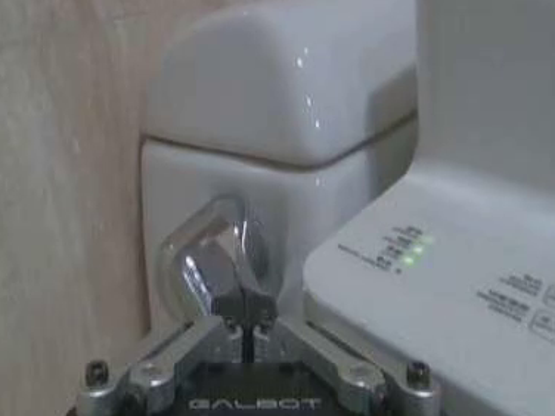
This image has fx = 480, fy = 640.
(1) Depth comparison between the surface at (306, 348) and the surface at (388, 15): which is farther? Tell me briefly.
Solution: The surface at (388, 15) is farther.
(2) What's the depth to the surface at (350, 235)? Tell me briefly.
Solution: Roughly 20.1 centimetres from the viewpoint.
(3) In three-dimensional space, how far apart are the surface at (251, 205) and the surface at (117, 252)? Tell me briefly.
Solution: It comes to 13.3 centimetres.
